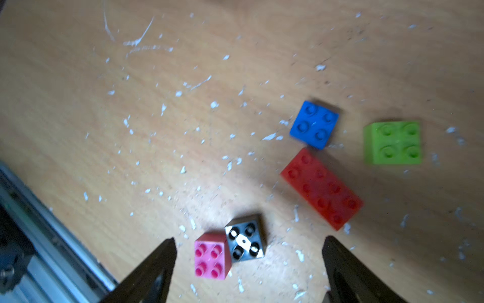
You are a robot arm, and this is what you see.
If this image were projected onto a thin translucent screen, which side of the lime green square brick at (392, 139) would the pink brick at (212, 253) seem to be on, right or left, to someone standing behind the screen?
Right.
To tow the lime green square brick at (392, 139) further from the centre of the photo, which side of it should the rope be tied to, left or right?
Right.
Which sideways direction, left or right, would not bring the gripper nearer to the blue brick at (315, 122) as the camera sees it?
Left.
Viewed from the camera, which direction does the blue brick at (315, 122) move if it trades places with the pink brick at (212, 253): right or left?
Left.
